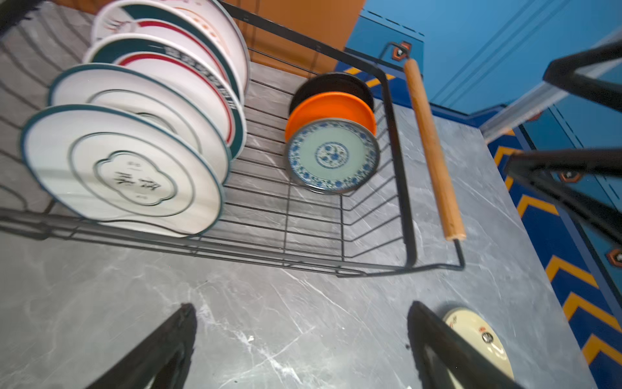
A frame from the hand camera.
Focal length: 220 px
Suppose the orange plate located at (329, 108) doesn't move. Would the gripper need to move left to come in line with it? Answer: No
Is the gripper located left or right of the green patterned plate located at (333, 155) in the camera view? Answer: Left
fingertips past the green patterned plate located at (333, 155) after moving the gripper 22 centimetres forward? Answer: No
